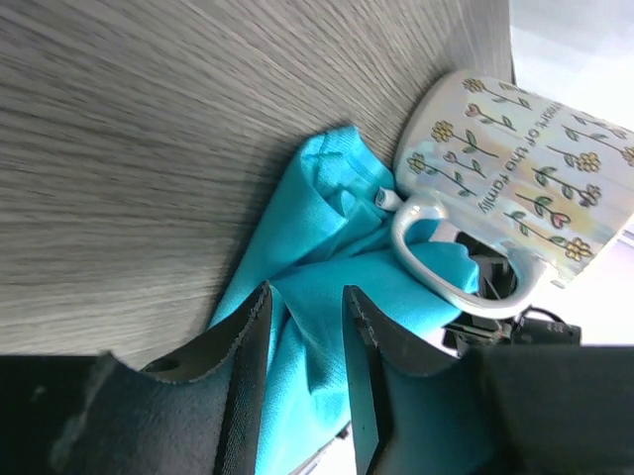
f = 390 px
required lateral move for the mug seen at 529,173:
Right.
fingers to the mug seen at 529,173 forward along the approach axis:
6.7cm.
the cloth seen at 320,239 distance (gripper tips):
2.2cm.
